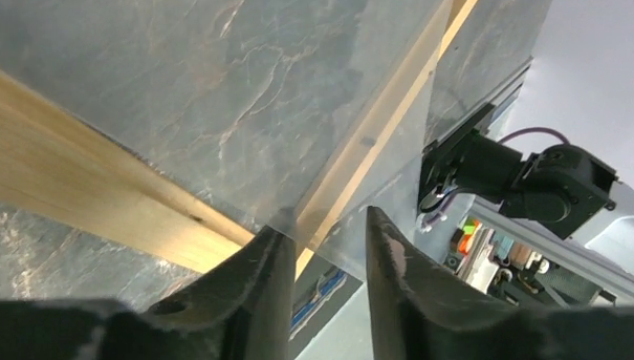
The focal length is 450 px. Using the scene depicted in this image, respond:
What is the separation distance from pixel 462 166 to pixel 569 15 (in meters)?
0.350

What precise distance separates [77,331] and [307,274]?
0.886 feet

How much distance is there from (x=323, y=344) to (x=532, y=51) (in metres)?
0.556

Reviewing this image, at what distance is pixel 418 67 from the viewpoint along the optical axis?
290 millimetres

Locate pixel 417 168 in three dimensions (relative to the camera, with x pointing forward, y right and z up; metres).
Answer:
(0.412, 0.092, 0.011)

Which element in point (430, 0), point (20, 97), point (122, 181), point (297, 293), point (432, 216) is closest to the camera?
point (20, 97)

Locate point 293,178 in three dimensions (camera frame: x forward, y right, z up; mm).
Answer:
(222, -11, 1)

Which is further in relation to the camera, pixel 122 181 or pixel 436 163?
pixel 436 163

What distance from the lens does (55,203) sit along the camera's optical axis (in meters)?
0.119

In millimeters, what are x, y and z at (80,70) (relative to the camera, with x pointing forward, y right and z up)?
(108, -56, 26)

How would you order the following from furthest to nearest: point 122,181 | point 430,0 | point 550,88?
point 550,88, point 430,0, point 122,181

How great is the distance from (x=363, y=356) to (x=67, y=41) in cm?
58.0

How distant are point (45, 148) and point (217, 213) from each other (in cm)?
7.9

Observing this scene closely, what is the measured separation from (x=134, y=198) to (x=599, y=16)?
69.6cm

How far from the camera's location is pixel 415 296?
7.8 cm

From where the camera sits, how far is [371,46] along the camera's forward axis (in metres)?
0.224

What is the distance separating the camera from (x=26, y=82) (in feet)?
0.326

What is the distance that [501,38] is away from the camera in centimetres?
44.8

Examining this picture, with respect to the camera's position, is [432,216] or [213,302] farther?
[432,216]

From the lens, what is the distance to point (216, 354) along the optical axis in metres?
0.049

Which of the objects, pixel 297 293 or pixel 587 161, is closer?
pixel 297 293

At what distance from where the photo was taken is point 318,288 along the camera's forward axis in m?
0.325

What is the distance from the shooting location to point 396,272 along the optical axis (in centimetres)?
9.0
